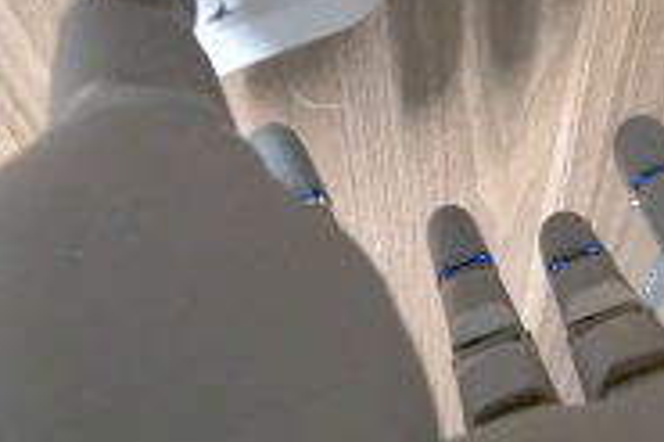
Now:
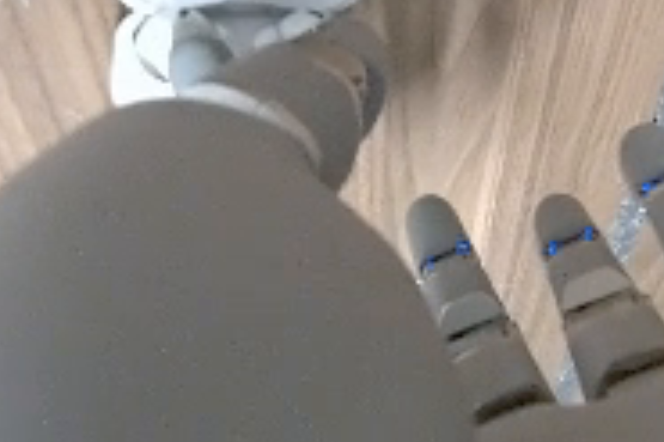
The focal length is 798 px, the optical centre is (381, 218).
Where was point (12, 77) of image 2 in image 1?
[32, 28]
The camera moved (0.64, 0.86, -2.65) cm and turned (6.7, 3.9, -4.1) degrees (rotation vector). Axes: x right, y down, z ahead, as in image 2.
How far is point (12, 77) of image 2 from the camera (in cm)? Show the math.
Same point in image 1: (32, 28)
Lens distortion: small, but non-square pixels can throw off triangulation
Depth by eye ≈ 19.2 cm
